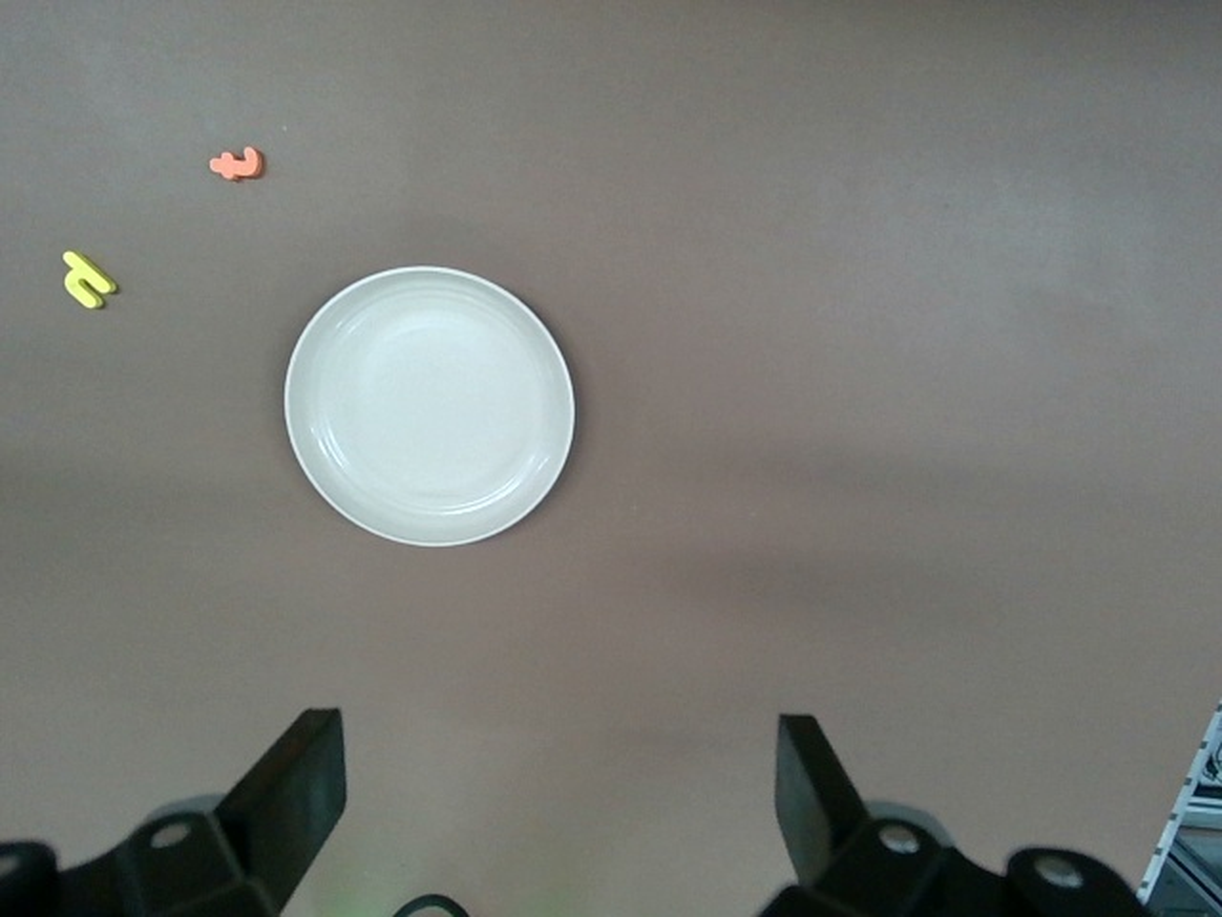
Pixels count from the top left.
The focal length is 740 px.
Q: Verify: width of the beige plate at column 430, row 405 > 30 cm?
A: No
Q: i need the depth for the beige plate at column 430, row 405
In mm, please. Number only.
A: 531
